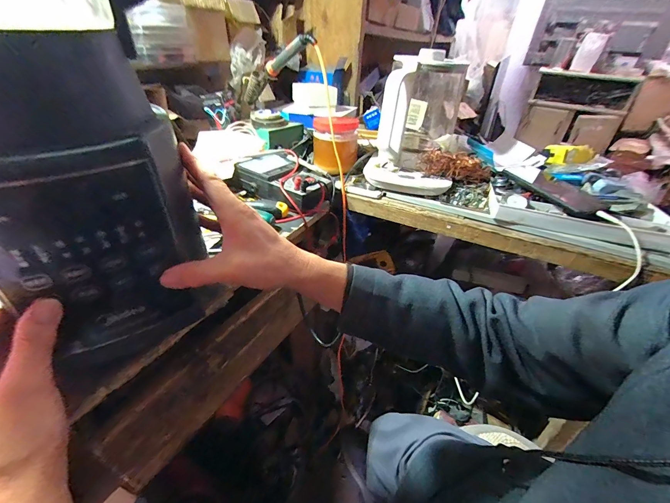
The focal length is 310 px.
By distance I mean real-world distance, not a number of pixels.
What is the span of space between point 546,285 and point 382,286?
66.1 centimetres

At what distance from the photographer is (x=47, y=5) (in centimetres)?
19.2

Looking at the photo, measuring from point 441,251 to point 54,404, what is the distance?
859 mm

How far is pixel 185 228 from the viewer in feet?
0.93

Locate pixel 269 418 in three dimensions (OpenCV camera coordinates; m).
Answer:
(-0.177, 0.454, 0.838)

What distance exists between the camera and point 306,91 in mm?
848

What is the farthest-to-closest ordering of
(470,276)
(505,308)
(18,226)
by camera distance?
(470,276) → (505,308) → (18,226)

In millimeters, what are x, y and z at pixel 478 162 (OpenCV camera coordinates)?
(261, -162, 564)

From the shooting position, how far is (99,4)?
21.9 cm

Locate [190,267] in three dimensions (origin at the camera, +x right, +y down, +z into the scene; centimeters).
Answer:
(-12.6, 1.4, 26.9)

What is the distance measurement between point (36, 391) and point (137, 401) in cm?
15.4

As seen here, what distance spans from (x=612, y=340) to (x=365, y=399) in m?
0.86

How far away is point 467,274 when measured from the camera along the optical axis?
86.4 cm

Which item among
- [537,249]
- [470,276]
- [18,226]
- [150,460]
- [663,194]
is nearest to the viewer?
[18,226]

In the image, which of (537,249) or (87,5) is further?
(537,249)

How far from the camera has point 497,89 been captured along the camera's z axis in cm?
224.3

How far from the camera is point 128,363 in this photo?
30.6cm

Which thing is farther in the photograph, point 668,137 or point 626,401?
point 668,137

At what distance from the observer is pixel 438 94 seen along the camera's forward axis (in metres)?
0.64

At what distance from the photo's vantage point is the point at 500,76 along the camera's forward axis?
207.2 centimetres

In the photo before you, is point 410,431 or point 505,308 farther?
point 410,431

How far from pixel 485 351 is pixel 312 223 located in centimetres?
33.1

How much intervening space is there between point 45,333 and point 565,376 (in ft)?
1.39
